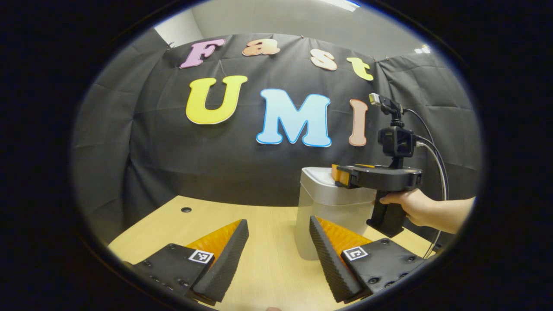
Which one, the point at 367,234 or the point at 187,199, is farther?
the point at 187,199

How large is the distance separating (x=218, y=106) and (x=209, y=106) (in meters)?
0.06

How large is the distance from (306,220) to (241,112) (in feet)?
2.21

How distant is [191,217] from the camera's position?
538 millimetres

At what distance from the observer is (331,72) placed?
75.8 centimetres

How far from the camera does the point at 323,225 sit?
12.2cm

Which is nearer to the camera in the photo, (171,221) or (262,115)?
(171,221)

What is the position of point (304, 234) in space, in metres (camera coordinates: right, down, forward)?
(0.091, 0.266, 0.366)

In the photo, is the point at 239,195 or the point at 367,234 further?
the point at 239,195

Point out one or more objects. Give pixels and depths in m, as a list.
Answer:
- table (268, 258): 0.359 m

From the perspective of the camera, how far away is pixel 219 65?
2.161 ft

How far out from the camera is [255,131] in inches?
28.82

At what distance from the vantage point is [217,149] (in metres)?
0.72

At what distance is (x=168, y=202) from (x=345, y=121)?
125.1 centimetres

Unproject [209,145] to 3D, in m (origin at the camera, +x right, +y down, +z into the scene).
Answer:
(-0.368, -0.091, 0.714)

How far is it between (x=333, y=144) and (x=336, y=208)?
0.58 meters

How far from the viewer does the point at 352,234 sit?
94mm

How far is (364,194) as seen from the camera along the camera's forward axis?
0.28 meters
